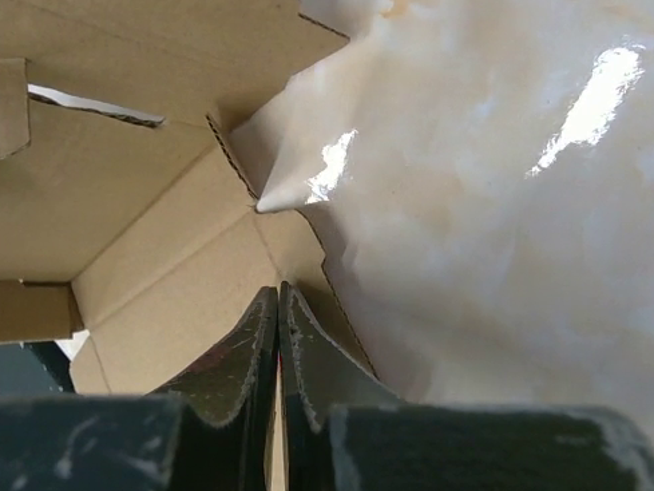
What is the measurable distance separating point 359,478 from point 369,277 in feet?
0.356

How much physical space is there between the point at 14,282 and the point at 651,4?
8.76 inches

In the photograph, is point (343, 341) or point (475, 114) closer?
point (475, 114)

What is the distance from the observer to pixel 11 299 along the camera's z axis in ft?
0.664

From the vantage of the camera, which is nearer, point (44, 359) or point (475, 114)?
point (475, 114)

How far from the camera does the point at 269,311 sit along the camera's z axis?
121 mm

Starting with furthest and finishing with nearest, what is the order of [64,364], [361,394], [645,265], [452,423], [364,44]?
[64,364] → [364,44] → [645,265] → [361,394] → [452,423]

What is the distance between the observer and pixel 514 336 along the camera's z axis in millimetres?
122

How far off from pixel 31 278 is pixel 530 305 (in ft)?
0.627

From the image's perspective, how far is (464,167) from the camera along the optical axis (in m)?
0.119

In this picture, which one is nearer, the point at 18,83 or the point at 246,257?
the point at 18,83

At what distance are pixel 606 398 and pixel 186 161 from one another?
0.129 meters

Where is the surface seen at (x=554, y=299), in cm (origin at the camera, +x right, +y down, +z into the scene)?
(4.8, 1.1, 11.5)

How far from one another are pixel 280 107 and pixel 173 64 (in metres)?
0.033

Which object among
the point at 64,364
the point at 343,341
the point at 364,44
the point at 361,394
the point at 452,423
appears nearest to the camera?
the point at 452,423

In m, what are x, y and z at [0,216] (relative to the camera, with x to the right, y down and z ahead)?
(-0.103, -0.009, 0.158)

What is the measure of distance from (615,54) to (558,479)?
90 millimetres

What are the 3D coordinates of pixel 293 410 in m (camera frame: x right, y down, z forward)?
(-0.005, 0.022, 0.072)

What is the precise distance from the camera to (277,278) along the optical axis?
0.514 ft

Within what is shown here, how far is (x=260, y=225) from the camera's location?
15.7cm

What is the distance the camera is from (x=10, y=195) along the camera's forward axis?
150 mm

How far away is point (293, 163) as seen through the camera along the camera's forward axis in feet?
0.477

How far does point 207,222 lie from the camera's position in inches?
6.68
